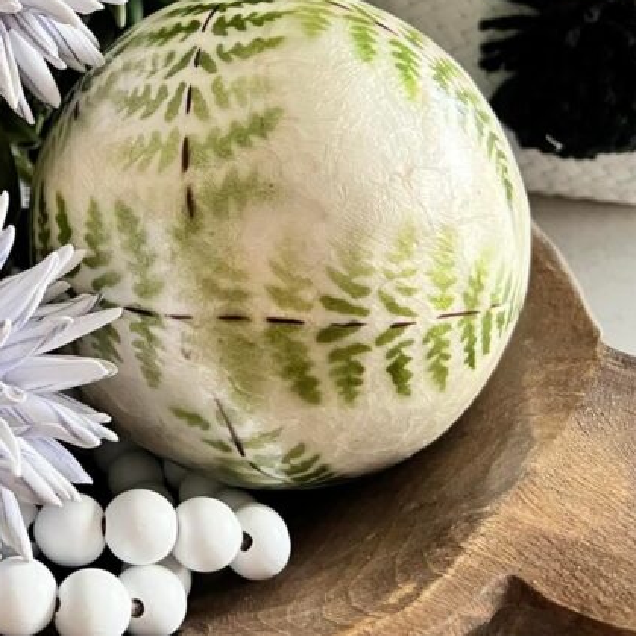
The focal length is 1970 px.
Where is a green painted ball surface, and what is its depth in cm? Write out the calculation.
Position in the image: (289, 232)
Edges: (176, 5), (392, 462)
Size in pixels = √((392 − 176)² + (462 − 5)²) = 505 px
Actual size ≈ 10.2 cm
Distance from the camera = focal length × actual size ÷ size in pixels = 1970 × 10.2 ÷ 505 = 39.8 cm
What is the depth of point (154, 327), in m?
0.399
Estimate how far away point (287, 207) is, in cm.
39.0
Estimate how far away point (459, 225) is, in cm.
39.9
